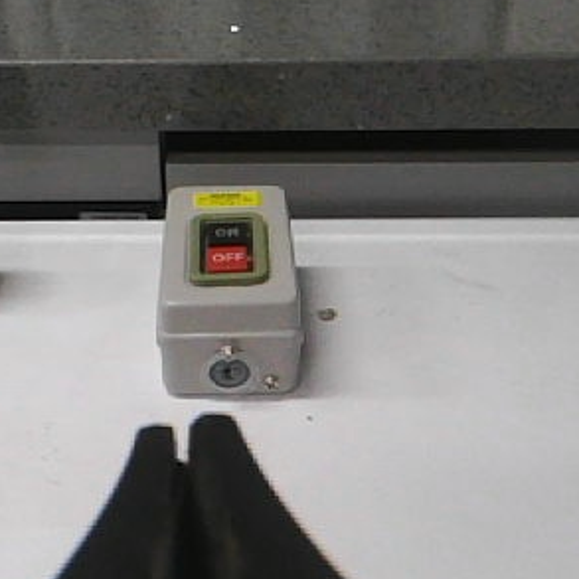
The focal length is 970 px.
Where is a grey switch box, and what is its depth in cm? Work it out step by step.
Location: (230, 301)
Edges: (161, 291), (299, 291)
Span in pixels = 299 - 161 = 138 px
Real span: about 5.5 cm
Distance from the camera = focal length * real span / span in pixels = 970 * 5.5 / 138 = 38.7 cm
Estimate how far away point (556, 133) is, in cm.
51.4
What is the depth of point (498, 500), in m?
0.353
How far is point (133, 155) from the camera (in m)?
0.533
